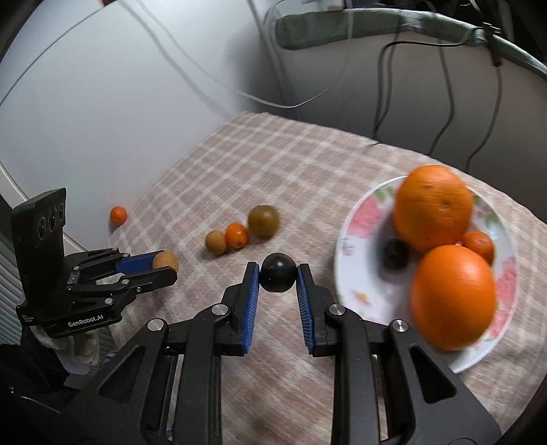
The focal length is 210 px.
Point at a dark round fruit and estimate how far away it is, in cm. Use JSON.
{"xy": [278, 271], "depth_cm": 11.5}
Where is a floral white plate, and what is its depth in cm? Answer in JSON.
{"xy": [376, 292], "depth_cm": 14.3}
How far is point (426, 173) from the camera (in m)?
0.127
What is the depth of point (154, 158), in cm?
36.2
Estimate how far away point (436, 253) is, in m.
0.110
